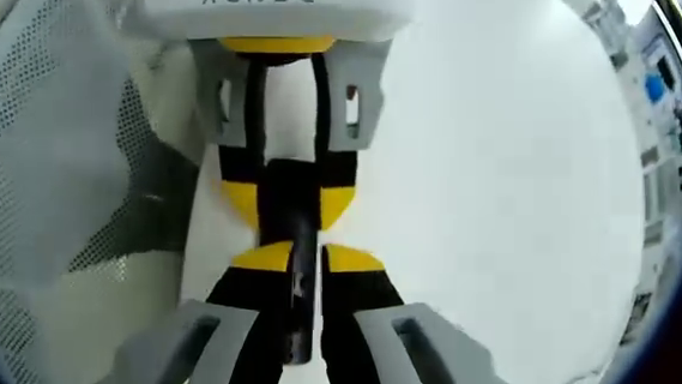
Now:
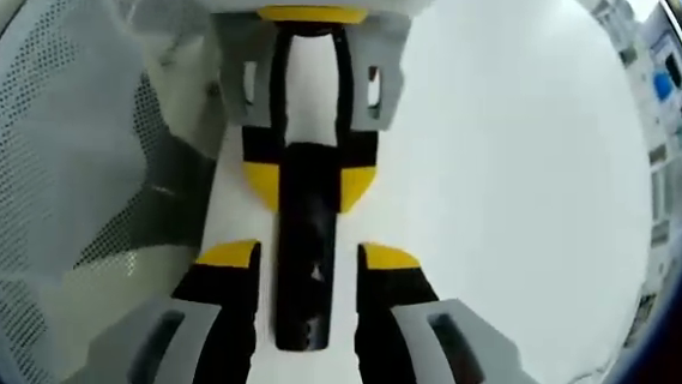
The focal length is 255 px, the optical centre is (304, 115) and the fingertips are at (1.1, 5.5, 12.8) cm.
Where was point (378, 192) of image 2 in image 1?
[358, 208]
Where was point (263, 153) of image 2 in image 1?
[240, 172]
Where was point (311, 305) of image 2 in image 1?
[294, 320]
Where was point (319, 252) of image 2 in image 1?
[300, 268]
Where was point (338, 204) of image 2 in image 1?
[319, 222]
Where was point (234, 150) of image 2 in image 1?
[213, 168]
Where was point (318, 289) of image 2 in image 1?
[296, 305]
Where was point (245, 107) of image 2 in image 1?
[221, 126]
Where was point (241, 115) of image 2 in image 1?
[217, 135]
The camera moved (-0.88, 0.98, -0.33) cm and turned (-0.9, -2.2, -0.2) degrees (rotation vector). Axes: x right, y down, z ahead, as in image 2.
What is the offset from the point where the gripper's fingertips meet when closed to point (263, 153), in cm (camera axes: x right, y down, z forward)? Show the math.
Same point in image 1: (240, 172)
Lens distortion: too large to triangulate
Depth ≈ 14.6 cm
Right of the camera = (x − centre x) × depth / focal length = (263 − 304) × 14.6 / 255 = -2.3 cm
Down from the camera = (y − centre y) × depth / focal length = (153 − 115) × 14.6 / 255 = 2.2 cm
From the fingertips = (right, down, depth) − fingertips = (-2.3, 2.2, 14.6) − (1.1, 5.5, 12.8) = (-3.4, -3.3, 1.8) cm
Would the fingertips close on that exact spot? no
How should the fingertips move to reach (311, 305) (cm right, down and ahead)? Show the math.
Same point in image 1: (294, 320)
Lens distortion: too large to triangulate
Depth ≈ 13.8 cm
Right of the camera ≈ 0.5 cm
Down from the camera ≈ 12.9 cm
From the fingertips = (right, down, depth) − fingertips = (0.5, 12.9, 13.8) − (1.1, 5.5, 12.8) = (-0.6, 7.4, 1.0) cm
Would the fingertips close on that exact spot? no
